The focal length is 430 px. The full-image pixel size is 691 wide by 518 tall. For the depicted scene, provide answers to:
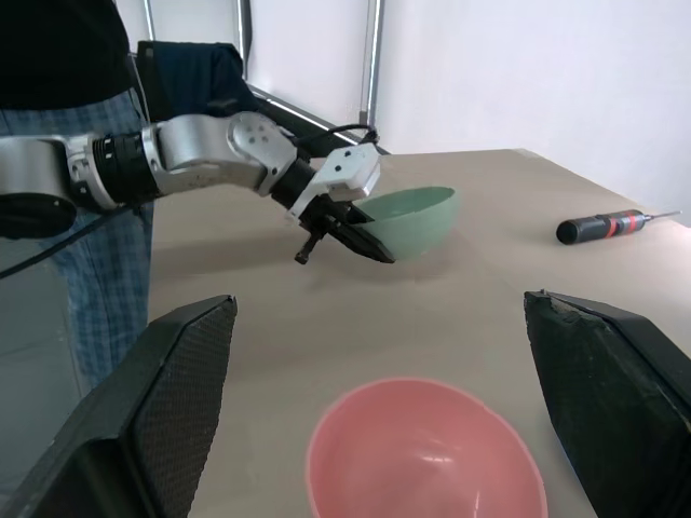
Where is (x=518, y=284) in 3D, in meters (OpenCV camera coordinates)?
(0.205, 0.027, 0.485)

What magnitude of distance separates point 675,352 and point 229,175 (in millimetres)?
368

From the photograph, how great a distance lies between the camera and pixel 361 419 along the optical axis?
283mm

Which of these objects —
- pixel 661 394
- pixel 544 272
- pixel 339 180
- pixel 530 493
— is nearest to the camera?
pixel 661 394

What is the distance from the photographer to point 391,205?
553mm

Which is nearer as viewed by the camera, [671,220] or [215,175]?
[215,175]

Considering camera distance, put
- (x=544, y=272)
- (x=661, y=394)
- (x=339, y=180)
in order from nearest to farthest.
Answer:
(x=661, y=394)
(x=339, y=180)
(x=544, y=272)

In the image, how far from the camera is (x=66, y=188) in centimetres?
35.2

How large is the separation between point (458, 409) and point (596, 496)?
9.07 inches

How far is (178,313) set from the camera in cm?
8.4

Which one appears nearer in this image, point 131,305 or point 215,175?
point 215,175

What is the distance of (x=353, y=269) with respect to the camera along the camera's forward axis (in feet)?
1.570

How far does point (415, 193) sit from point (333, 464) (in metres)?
0.373

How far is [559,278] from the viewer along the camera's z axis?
50.2cm

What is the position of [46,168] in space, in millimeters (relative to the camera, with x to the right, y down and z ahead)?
(-238, -75, 341)

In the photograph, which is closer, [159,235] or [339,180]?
[339,180]

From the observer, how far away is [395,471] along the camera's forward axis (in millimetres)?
289

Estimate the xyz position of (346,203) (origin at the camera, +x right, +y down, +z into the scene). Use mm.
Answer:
(7, -60, 439)

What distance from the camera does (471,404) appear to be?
0.285m

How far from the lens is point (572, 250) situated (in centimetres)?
56.2

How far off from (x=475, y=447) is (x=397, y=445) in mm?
53

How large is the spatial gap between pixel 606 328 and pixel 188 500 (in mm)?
79

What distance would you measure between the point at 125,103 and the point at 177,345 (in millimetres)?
846
